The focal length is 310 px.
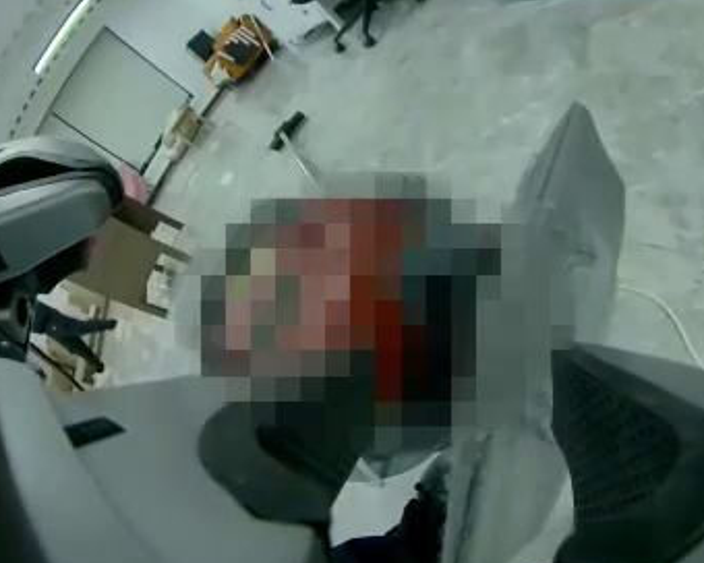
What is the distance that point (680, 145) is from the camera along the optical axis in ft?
1.032

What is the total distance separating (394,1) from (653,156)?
194.7cm

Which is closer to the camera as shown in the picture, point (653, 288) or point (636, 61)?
point (653, 288)

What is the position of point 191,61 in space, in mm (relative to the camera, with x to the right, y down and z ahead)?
(-3151, -3603, 4741)

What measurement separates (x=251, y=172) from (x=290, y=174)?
57.0cm

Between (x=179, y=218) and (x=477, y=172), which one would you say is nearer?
(x=477, y=172)

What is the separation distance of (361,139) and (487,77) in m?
0.518

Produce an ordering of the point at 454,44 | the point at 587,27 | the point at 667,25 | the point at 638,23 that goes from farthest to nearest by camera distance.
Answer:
the point at 454,44 > the point at 587,27 > the point at 638,23 > the point at 667,25

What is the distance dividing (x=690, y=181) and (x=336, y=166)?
107.5cm

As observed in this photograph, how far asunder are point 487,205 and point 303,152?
1062mm

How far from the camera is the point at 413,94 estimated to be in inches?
37.60

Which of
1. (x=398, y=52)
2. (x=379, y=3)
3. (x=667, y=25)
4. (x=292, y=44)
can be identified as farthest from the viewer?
(x=292, y=44)

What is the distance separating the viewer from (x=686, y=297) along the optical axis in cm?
30.1

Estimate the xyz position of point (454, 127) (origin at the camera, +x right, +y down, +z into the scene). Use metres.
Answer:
(0.269, -0.422, 0.757)

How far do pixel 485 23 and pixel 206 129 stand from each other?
4.364m

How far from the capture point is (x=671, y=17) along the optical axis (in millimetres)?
302

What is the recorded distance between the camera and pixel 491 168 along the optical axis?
0.630 m

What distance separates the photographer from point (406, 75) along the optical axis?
3.368 feet

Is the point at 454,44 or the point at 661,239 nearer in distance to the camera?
the point at 661,239

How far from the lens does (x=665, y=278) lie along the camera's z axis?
0.328 meters

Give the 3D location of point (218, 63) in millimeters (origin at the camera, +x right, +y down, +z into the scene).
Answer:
(-1990, -2719, 3614)

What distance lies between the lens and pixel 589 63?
1.561 feet

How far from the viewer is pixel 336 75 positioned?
1.542 meters
